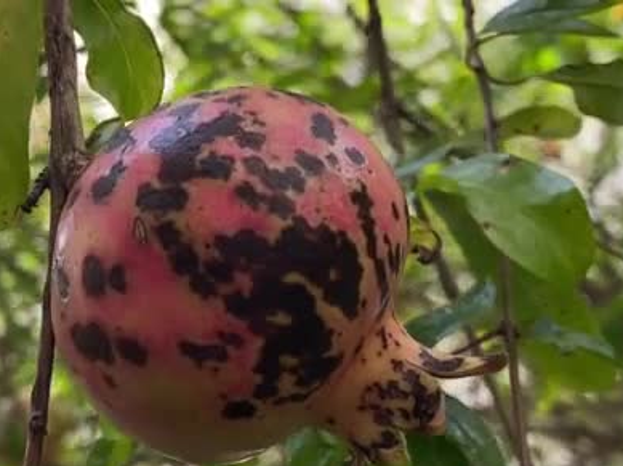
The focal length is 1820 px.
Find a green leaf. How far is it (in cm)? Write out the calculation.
Position in the image: (526, 213)
Edges: (454, 164), (591, 261)
Apparent size = √((591 − 454)² + (261 − 164)²) = 168 px
Actual size ≈ 4.5 cm
Distance from the camera = focal length × actual size / apparent size = 1820 × 4.5 / 168 = 48.8 cm
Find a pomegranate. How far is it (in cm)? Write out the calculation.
Position in the image: (244, 285)
Edges: (100, 151), (442, 429)
Apparent size = √((442 − 100)² + (429 − 151)²) = 441 px
Actual size ≈ 9.0 cm
Distance from the camera = focal length × actual size / apparent size = 1820 × 9.0 / 441 = 37.1 cm
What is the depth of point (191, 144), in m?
0.375
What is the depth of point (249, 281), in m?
0.363
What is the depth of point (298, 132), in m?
0.380
